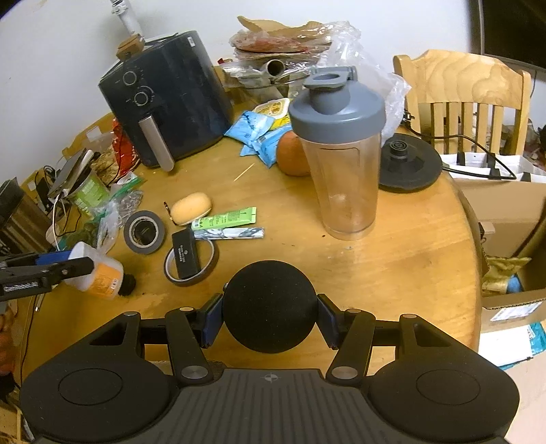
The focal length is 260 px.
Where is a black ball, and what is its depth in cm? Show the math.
Pixel: (270, 309)
Endpoints: (270, 260), (270, 352)
Span in the image = 352 − 260 = 92 px
Real span ≈ 4.9 cm
Distance = focal length × real span ÷ span in the image = 260 × 4.9 ÷ 92 = 13.8 cm
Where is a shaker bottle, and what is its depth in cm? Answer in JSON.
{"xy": [336, 116], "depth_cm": 18.2}
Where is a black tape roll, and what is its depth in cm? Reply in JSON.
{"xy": [145, 229], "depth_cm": 39.8}
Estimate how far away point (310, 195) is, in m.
0.384
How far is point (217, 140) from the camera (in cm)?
57.3
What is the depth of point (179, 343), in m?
0.069
